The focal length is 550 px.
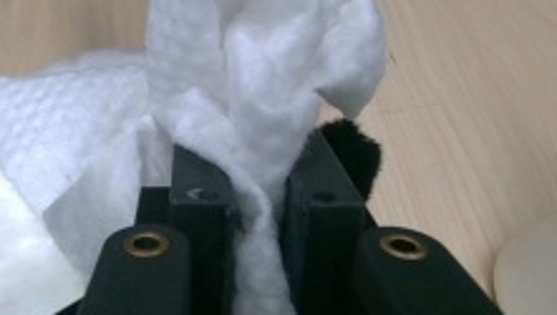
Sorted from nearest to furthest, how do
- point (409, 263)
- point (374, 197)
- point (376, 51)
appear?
point (409, 263)
point (376, 51)
point (374, 197)

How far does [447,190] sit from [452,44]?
0.124 m

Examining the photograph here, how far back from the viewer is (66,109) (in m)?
0.102

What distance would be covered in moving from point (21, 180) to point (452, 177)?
32.6 cm

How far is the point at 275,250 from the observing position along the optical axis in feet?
0.289

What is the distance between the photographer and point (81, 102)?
10.1cm

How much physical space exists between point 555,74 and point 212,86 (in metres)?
0.419

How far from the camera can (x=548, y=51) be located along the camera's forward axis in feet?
1.496

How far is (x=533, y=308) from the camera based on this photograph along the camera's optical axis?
31.2 cm

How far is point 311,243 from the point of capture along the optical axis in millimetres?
80

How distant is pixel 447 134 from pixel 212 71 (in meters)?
0.334

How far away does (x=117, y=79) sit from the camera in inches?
3.97

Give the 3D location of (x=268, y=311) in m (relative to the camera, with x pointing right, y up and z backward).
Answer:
(-0.002, -0.023, -0.085)

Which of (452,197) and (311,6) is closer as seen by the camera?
(311,6)

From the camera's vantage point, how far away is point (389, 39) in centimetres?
42.7

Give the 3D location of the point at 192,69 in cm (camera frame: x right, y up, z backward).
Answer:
(-1.4, 1.5, -9.0)

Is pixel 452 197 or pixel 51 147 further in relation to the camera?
pixel 452 197

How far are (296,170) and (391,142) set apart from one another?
0.308m

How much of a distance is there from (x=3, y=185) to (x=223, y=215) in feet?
0.183

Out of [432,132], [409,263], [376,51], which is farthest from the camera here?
[432,132]

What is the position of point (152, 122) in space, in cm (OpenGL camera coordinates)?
(-2.3, 0.6, -9.5)

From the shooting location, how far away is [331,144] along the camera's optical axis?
0.334 ft

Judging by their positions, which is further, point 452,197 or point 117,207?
point 452,197
